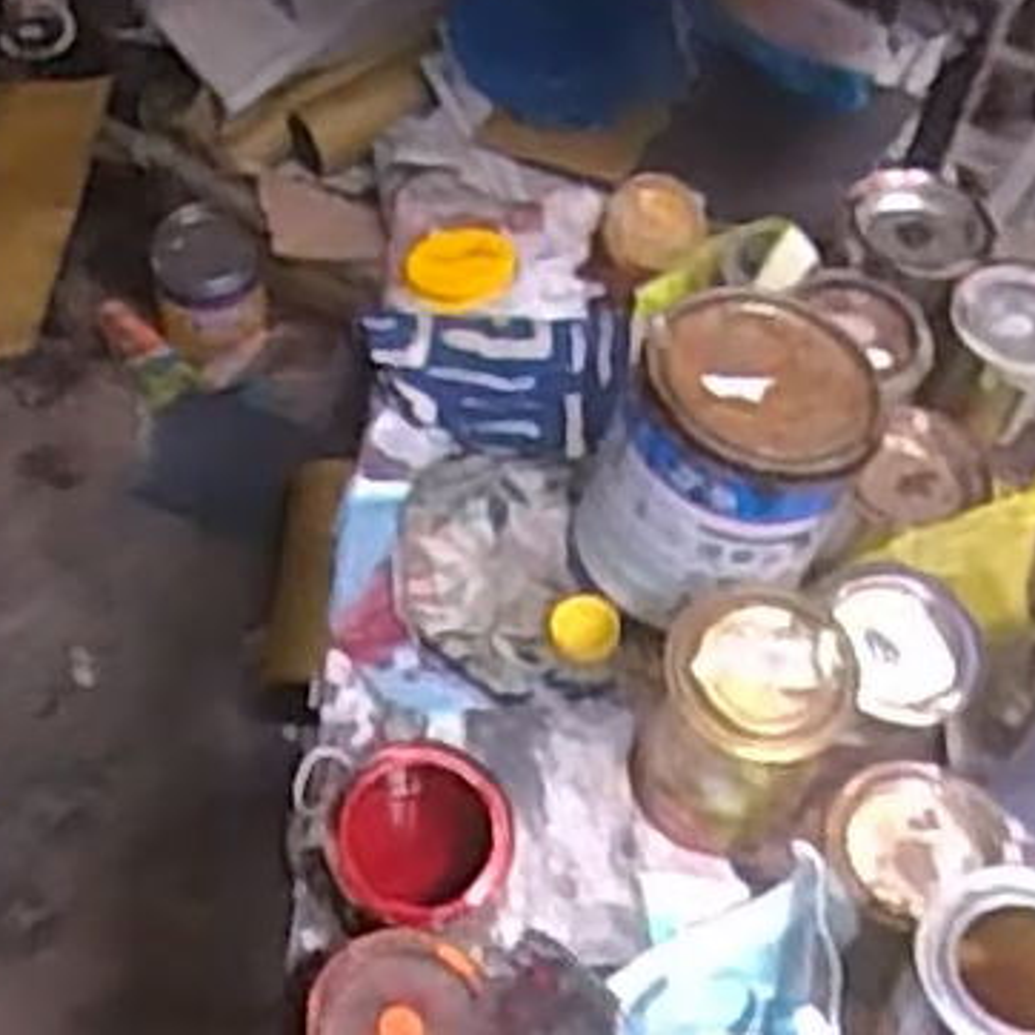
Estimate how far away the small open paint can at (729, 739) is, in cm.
76.7
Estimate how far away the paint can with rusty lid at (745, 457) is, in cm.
84.1
